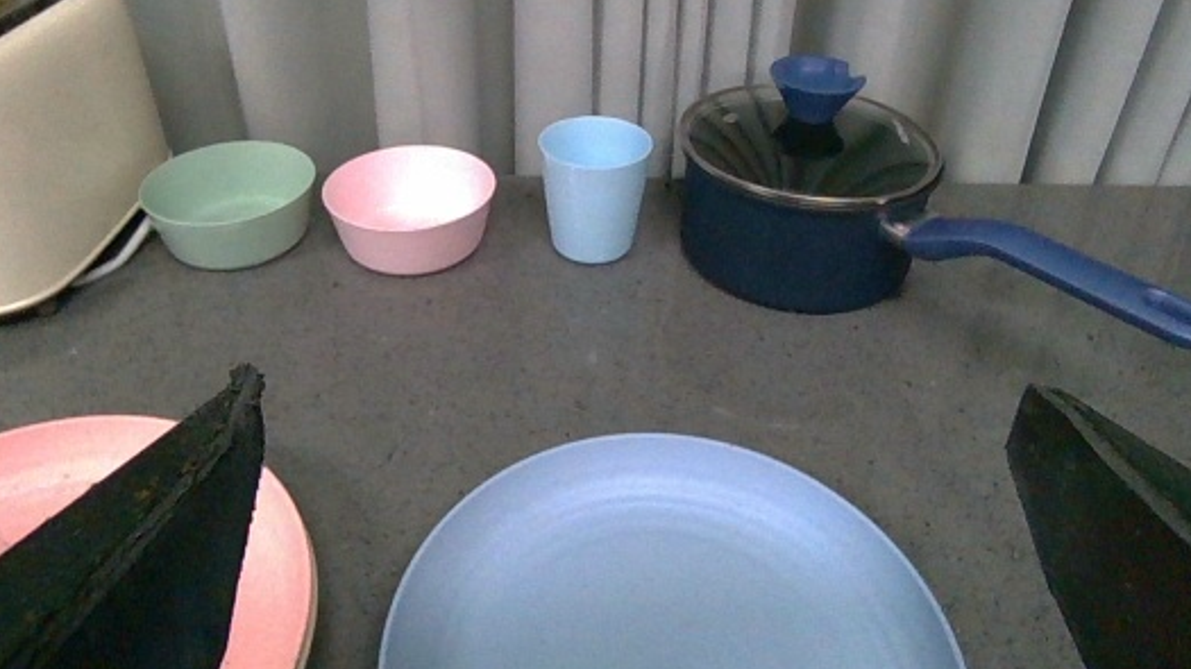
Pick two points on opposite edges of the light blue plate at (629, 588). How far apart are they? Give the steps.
Real span ~ 21.5 cm
Edge pixels: (400, 588), (926, 588)
Span in the image = 926 - 400 = 526 px
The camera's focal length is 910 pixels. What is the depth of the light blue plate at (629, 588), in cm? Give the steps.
Depth = focal length * real span / span in the image = 910 * 21.5 / 526 = 37.2 cm
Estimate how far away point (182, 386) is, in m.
0.508
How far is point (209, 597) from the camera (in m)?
0.087
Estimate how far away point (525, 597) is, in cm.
38.6
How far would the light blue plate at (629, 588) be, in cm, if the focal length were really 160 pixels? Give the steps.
Depth = focal length * real span / span in the image = 160 * 21.5 / 526 = 6.5 cm
